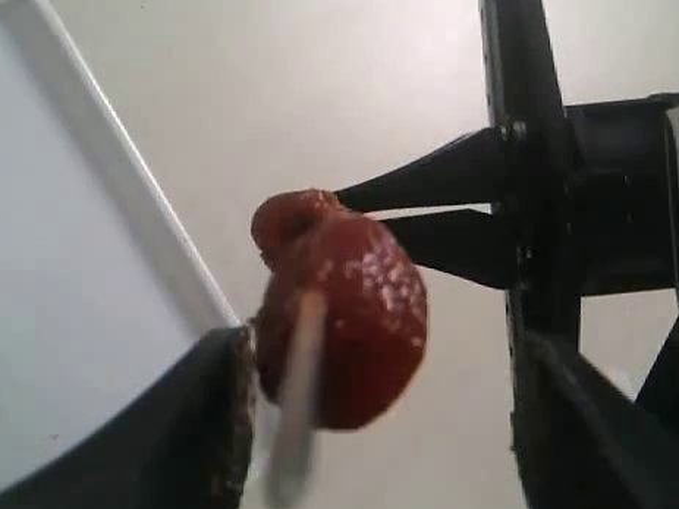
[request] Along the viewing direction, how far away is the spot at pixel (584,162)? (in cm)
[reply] about 18.7 cm
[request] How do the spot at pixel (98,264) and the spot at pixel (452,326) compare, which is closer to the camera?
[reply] the spot at pixel (98,264)
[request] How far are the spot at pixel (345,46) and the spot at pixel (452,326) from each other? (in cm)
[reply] about 18.9 cm
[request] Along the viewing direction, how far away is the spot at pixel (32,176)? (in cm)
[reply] about 31.2 cm
